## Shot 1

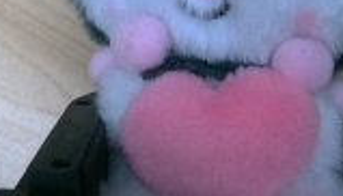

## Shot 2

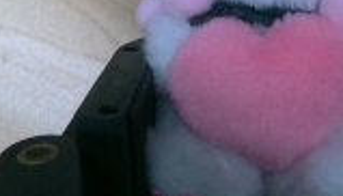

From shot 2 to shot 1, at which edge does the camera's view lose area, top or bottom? bottom
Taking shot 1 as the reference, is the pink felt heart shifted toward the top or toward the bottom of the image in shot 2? toward the top
